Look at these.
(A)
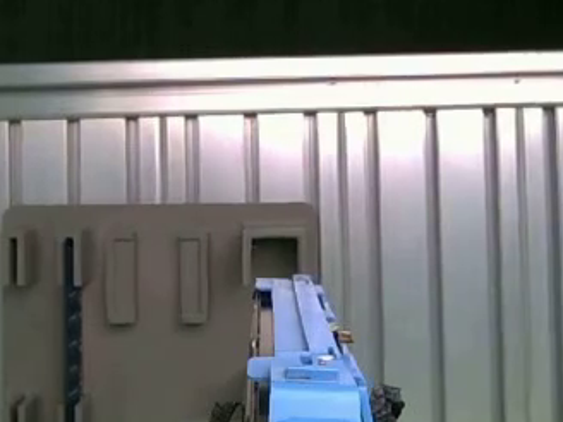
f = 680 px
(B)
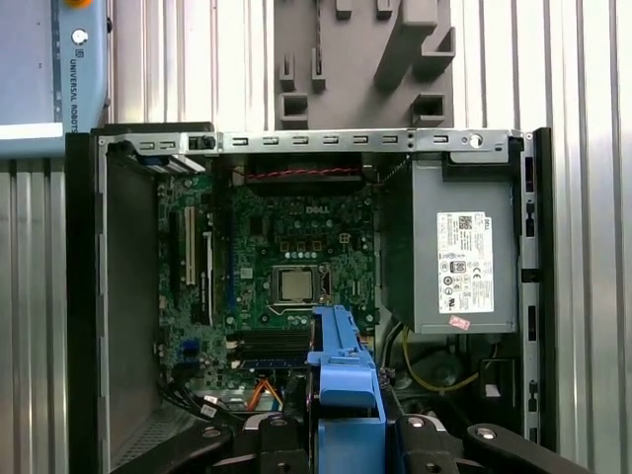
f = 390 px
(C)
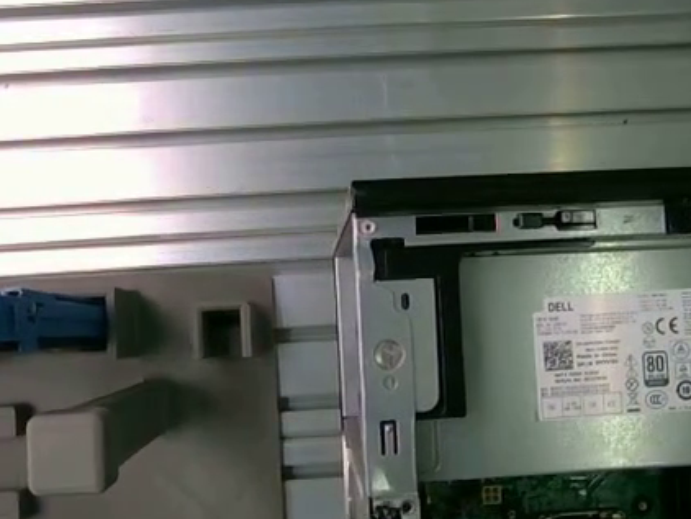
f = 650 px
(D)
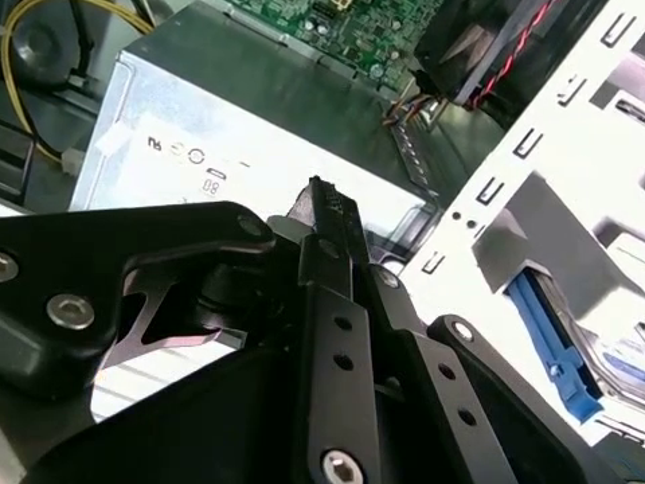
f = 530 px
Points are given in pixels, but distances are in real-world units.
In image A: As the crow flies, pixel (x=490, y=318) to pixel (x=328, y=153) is 6.0 inches.
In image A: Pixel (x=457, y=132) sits 17.8 inches from the camera.
